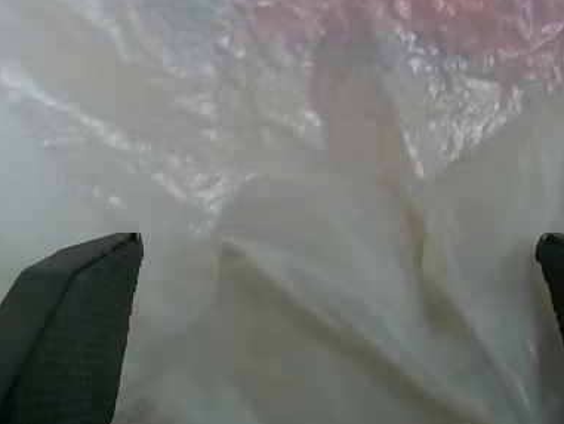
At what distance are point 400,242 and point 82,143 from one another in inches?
2.47

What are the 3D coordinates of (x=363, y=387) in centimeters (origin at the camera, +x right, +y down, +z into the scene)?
(1.3, 2.7, 9.1)

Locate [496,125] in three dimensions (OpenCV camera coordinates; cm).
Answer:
(4.0, -1.6, 10.9)

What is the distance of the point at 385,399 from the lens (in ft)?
0.30

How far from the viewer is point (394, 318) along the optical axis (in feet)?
0.31

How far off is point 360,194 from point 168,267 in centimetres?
3.6

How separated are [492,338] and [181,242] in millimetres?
54

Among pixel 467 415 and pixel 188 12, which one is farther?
pixel 188 12

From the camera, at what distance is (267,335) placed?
96mm

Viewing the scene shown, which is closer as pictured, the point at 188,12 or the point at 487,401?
the point at 487,401

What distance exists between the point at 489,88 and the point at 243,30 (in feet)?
0.17

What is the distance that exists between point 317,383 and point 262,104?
0.178ft

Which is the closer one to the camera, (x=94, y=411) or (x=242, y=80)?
(x=94, y=411)

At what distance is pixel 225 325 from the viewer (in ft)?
0.32

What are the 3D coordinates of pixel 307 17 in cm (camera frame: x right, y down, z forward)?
(0.5, -4.1, 12.2)

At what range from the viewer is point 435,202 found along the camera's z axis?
103 mm

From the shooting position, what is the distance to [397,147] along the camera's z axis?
4.25 inches

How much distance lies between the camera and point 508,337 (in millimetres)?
92

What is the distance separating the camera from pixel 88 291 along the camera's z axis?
0.248 ft

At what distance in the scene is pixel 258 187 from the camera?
107 millimetres
